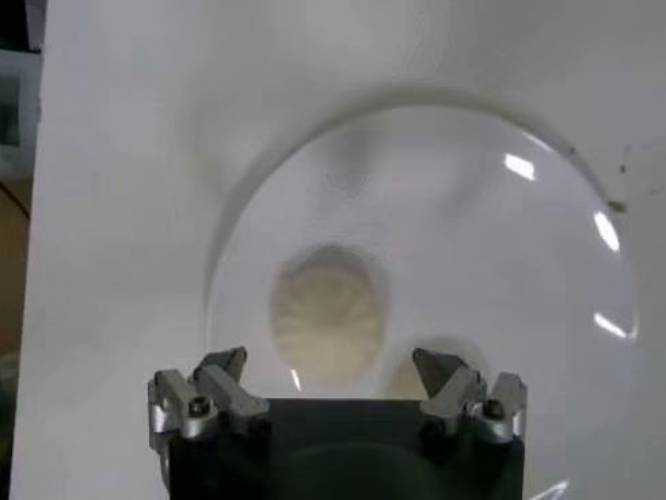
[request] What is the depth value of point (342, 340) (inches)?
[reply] Around 12.9 in
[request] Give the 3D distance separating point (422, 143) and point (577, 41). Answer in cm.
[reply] Around 15.2 cm
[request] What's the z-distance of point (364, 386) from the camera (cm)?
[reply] Around 33.1 cm
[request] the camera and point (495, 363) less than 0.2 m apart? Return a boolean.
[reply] False
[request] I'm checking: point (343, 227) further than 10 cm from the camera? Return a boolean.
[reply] True
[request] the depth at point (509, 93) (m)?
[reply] Around 0.339 m
